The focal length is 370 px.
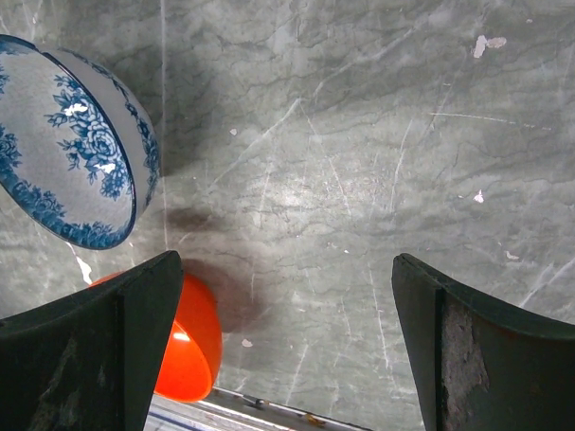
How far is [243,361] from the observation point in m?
0.325

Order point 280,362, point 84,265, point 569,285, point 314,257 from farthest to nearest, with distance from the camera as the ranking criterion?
point 84,265 > point 280,362 > point 314,257 > point 569,285

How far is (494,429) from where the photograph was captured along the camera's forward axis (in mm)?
76

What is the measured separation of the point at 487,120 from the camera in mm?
157

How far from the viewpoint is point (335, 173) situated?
0.200 meters

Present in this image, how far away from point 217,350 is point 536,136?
0.743ft

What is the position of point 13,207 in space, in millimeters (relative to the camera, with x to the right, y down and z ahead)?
(-261, -7, 361)

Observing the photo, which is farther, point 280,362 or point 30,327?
point 280,362

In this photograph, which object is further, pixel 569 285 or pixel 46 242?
pixel 46 242

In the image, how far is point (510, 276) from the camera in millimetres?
186

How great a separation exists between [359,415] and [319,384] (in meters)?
0.041

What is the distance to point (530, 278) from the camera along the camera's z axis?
7.18 inches

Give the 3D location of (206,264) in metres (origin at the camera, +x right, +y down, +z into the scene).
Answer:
(-0.061, 0.037, 0.283)

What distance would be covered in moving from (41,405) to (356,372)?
0.786ft

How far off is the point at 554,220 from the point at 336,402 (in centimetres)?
21.7

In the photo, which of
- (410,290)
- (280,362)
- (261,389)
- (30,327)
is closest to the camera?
(30,327)

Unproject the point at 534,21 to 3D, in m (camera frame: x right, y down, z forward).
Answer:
(0.092, -0.073, 0.134)

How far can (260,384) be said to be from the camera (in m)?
0.334

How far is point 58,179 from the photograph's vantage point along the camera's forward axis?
0.822ft

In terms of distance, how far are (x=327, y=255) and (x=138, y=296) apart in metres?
0.139

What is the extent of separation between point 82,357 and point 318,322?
7.84 inches

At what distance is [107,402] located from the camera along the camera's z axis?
91mm

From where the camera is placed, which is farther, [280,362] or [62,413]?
[280,362]
